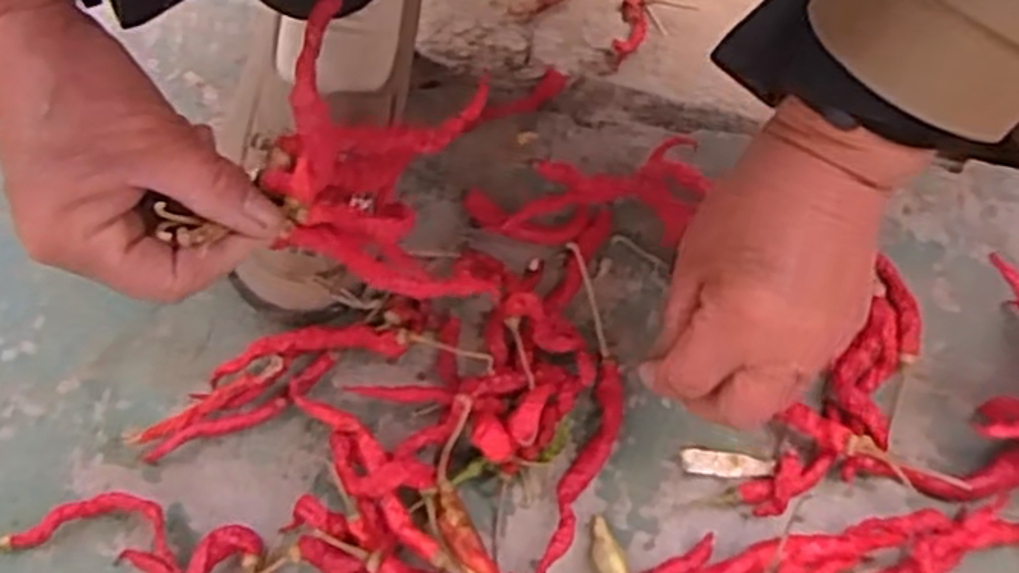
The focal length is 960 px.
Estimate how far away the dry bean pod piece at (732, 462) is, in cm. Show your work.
Opposite edges: (680, 460), (772, 470)
Physical size ~ 4.2 cm
Size in pixels = sqrt((772 - 680)**2 + (470 - 460)**2) = 93 px
Depth = focal length * physical size / size in pixels = 960 * 4.2 / 93 = 43.4 cm
